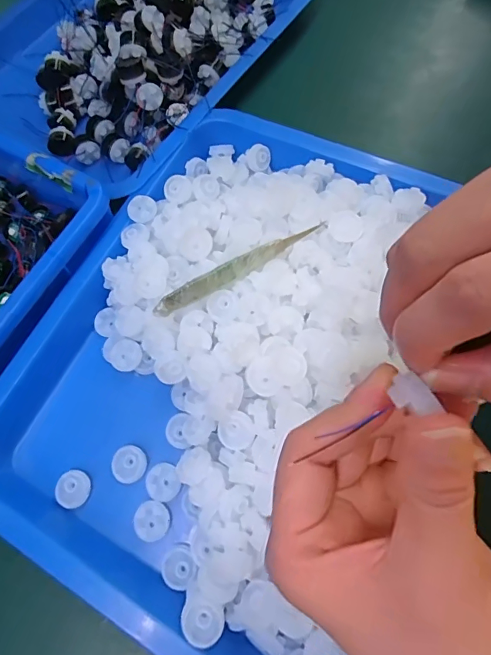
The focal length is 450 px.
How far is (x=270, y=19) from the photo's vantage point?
1.256 feet

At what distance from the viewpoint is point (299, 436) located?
162 millimetres

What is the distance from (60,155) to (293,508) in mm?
344

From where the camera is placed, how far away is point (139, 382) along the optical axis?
0.32 meters

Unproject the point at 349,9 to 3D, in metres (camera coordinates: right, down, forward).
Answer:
(0.103, -0.314, 0.421)

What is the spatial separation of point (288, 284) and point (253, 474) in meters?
0.11

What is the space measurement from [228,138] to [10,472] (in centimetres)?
28.0

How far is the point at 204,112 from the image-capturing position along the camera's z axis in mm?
343

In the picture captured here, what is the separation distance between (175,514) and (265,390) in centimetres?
9.8

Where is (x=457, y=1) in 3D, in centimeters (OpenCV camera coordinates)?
(20.1, -31.0, 41.1)

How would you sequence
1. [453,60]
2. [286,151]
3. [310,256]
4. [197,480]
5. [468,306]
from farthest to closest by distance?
[453,60]
[286,151]
[310,256]
[197,480]
[468,306]

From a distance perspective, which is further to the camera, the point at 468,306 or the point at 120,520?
the point at 120,520

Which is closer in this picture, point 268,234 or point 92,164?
point 268,234

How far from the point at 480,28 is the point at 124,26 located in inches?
12.79

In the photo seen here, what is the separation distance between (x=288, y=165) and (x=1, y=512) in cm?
29.9

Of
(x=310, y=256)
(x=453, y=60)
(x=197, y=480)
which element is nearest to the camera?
(x=197, y=480)

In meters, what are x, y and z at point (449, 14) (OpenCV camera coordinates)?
(0.191, -0.294, 0.407)

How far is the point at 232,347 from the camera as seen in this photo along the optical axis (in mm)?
267

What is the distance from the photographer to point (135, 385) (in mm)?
314

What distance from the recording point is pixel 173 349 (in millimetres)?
279

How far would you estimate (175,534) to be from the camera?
0.28 m

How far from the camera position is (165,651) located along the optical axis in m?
0.24
